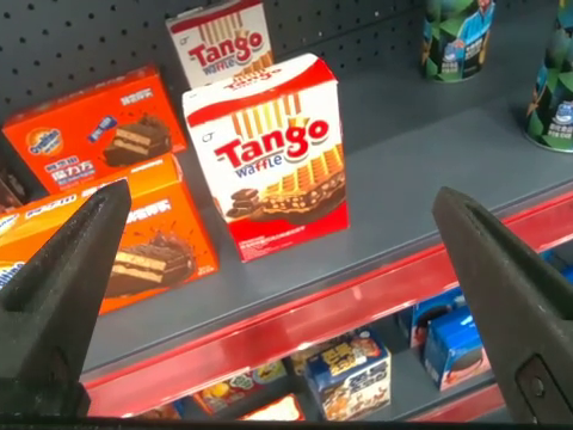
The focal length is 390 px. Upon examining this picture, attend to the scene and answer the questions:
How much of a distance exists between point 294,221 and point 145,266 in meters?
0.123

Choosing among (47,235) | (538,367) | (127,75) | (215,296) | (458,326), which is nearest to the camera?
(538,367)

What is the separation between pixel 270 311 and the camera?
0.297 meters

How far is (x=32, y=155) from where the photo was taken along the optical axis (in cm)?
41.2

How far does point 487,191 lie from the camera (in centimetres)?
34.7

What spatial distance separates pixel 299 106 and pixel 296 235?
0.114 meters

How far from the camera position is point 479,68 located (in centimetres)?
48.2

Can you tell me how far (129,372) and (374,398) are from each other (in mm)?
423

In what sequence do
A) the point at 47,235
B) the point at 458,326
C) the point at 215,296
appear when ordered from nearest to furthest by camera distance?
the point at 47,235 < the point at 215,296 < the point at 458,326

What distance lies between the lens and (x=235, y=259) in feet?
1.100

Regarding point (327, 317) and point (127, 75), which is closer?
point (327, 317)

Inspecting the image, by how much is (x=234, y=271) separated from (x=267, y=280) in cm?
3.1

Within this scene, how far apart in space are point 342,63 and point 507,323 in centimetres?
49.6

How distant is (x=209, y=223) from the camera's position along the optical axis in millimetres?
371

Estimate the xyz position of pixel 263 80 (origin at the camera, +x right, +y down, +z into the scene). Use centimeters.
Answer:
(-1.6, -8.8, 25.7)

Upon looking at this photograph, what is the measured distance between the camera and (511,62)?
494 mm

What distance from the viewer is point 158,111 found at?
0.437 meters

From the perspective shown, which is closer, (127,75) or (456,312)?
(127,75)

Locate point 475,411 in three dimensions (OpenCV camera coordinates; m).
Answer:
(0.302, 0.316, 0.652)

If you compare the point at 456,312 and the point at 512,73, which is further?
the point at 456,312

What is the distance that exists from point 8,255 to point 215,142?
0.160 meters

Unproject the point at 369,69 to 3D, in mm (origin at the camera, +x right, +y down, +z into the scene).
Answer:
(109, -194, 539)

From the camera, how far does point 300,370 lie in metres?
0.674
